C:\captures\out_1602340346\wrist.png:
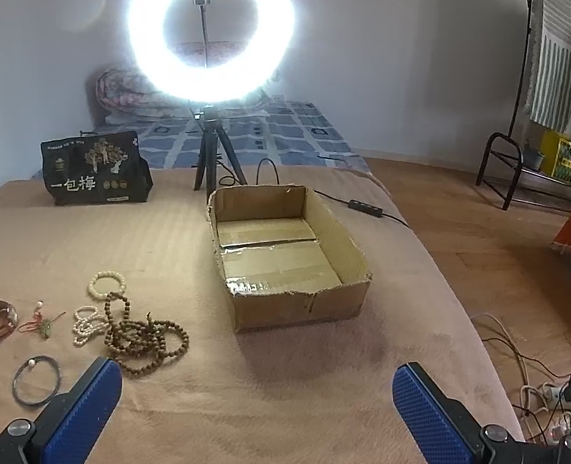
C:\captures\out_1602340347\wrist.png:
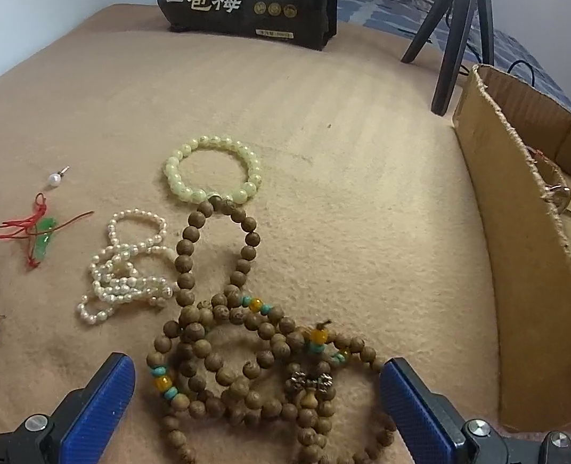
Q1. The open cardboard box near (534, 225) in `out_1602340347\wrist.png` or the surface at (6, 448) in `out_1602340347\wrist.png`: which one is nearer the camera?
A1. Between the open cardboard box near (534, 225) in `out_1602340347\wrist.png` and the surface at (6, 448) in `out_1602340347\wrist.png`, the one more in the foreground is the surface at (6, 448) in `out_1602340347\wrist.png`.

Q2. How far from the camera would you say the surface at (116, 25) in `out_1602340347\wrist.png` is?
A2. Seen from the camera, the surface at (116, 25) in `out_1602340347\wrist.png` lies at a depth of 0.420 meters.

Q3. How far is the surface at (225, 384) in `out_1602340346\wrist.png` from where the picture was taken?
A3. The scene depth at the surface at (225, 384) in `out_1602340346\wrist.png` is 0.302 meters.

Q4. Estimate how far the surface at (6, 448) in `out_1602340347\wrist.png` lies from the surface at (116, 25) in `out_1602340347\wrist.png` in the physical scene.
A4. distance from the surface at (116, 25) in `out_1602340347\wrist.png` to the surface at (6, 448) in `out_1602340347\wrist.png` is roughly 0.594 meters

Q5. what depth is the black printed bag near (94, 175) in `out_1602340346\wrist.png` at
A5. The camera sees the black printed bag near (94, 175) in `out_1602340346\wrist.png` at a depth of 0.575 meters.

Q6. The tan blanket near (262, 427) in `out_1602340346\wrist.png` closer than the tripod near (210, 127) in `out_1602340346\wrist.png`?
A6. Yes

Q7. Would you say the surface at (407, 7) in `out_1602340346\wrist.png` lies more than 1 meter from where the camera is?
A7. Yes

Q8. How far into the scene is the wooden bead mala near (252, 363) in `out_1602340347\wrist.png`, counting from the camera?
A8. The range from the camera to the wooden bead mala near (252, 363) in `out_1602340347\wrist.png` is 0.110 meters.

